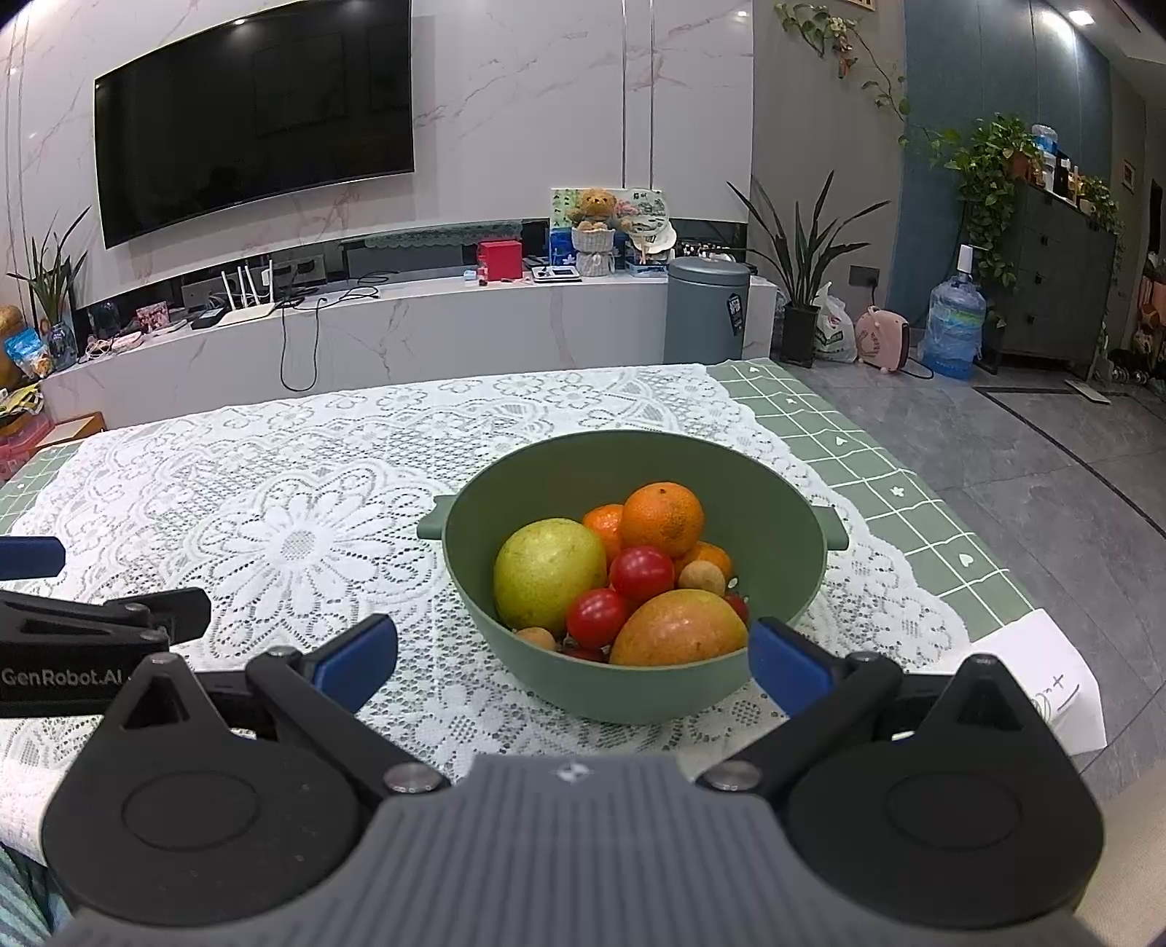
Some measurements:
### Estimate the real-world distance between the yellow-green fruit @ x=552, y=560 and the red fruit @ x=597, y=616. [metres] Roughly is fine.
0.04 metres

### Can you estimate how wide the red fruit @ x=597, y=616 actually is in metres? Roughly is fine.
0.03 metres

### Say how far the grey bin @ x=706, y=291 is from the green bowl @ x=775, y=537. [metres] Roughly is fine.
1.32 metres

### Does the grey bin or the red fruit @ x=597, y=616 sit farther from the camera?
the grey bin

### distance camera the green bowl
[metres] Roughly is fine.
0.31 metres

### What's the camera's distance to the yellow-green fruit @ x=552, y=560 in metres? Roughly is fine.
0.29 metres

